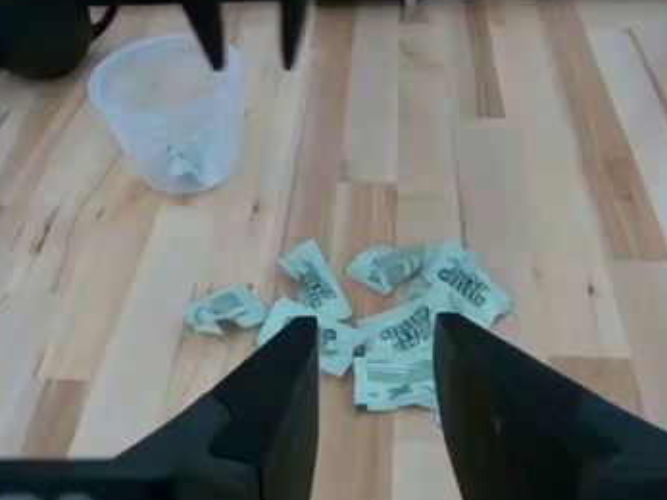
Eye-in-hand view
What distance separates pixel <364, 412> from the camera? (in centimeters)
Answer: 34.3 centimeters
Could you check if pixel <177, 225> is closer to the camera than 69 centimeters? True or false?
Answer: true
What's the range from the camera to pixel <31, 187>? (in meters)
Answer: 0.486 meters
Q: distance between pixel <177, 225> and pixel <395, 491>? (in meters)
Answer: 0.240 meters
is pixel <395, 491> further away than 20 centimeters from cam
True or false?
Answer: true
